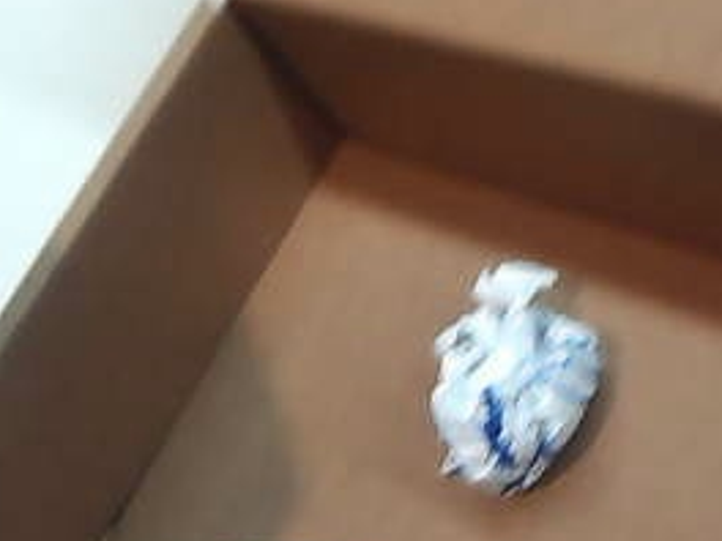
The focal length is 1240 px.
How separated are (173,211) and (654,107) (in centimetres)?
12.2

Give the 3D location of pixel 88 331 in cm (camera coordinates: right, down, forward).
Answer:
(-6.2, 1.4, 28.8)

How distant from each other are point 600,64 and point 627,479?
87 millimetres

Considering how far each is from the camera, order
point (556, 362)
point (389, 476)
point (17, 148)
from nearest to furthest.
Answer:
point (556, 362) < point (389, 476) < point (17, 148)

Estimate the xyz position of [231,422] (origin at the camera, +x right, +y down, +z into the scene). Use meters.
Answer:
(-0.032, 0.037, 0.307)

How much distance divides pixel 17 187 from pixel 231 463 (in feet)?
0.409

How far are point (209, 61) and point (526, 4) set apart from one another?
8.2 cm

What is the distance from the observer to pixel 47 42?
39.8 centimetres

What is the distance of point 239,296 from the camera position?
1.048ft

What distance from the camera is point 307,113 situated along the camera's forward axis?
0.315 m

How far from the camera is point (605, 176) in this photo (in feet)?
0.851

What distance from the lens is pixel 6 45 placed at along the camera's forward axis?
407 millimetres

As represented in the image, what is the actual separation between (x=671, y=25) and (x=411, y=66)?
61 mm

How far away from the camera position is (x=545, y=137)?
25.9cm

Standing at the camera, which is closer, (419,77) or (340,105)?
(419,77)

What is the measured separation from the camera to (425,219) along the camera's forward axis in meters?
0.306

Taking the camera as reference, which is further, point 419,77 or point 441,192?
point 441,192

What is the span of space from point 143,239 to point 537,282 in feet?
0.301

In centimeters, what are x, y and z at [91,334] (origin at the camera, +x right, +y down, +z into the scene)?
(-6.1, 1.5, 28.9)

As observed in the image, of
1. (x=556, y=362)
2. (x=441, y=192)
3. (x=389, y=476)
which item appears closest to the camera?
(x=556, y=362)

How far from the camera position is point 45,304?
278mm

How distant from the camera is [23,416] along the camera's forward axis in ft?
0.926
